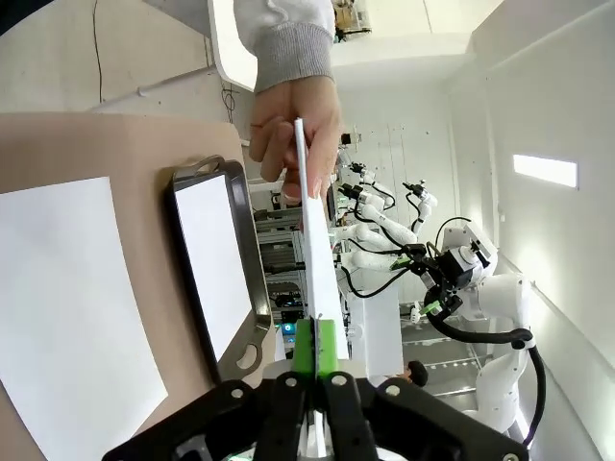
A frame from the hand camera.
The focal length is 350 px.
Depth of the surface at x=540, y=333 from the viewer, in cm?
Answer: 268.9
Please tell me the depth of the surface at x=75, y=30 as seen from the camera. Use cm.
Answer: 117.2
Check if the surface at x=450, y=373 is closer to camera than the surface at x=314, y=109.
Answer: no
